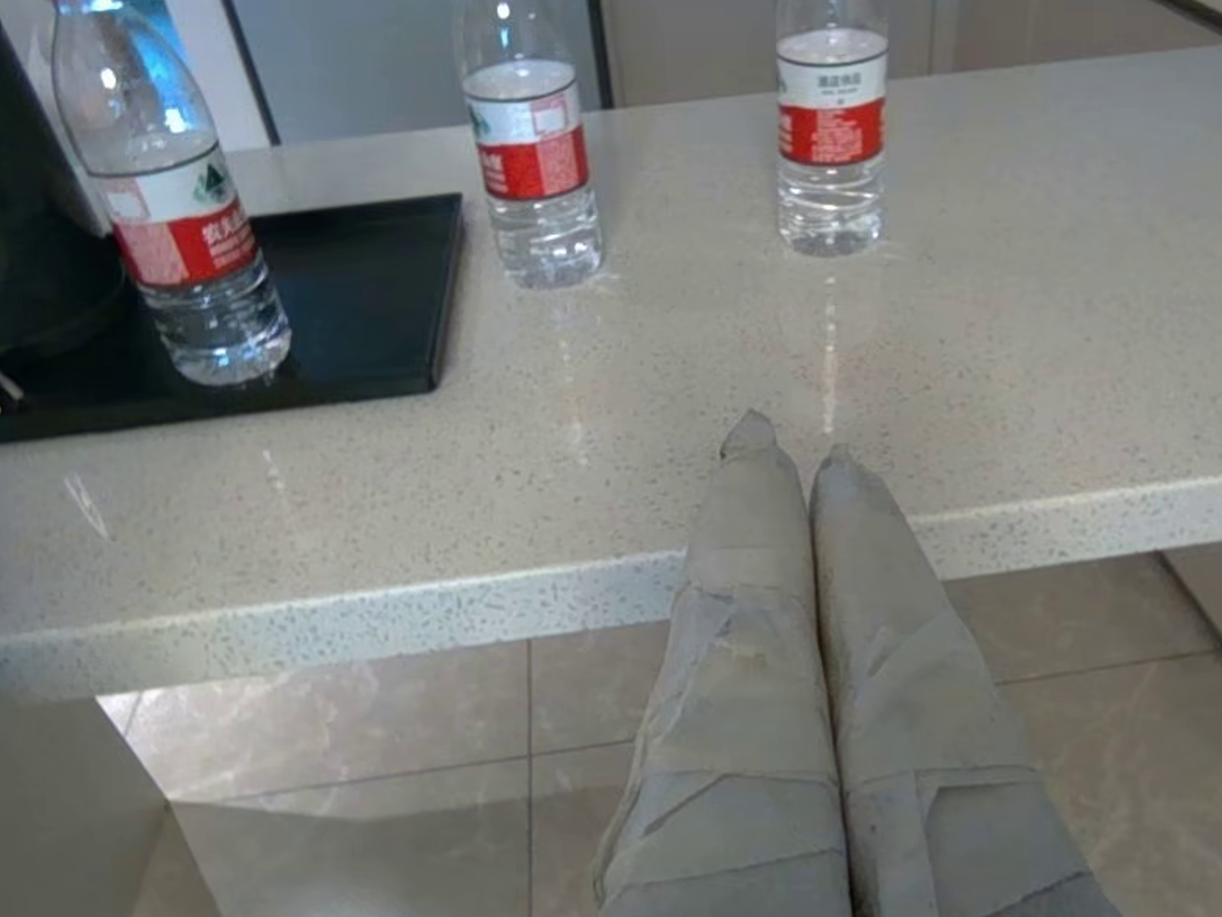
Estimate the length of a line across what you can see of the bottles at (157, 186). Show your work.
Real size ≈ 6.1 cm
Opposite edges: (105, 210), (224, 156)
Size in pixels = √((224 - 105)² + (210 - 156)²) = 131 px
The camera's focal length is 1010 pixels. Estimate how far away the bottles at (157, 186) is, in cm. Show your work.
Distance from the camera = focal length · real size / size in pixels = 1010 · 6.1 / 131 = 47.0 cm
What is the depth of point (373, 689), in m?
1.509
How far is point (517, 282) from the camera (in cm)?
63.1
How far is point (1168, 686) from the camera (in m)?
1.420
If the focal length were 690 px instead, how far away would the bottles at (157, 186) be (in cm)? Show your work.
Distance from the camera = focal length · real size / size in pixels = 690 · 6.1 / 131 = 32.1 cm
